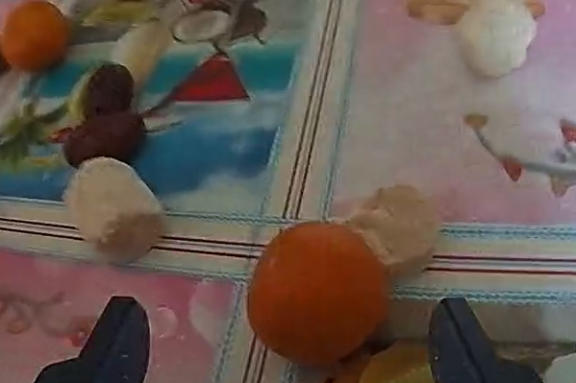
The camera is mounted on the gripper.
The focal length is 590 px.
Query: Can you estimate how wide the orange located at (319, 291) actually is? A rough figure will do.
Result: ~0.03m
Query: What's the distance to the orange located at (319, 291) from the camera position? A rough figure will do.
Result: ~0.13m
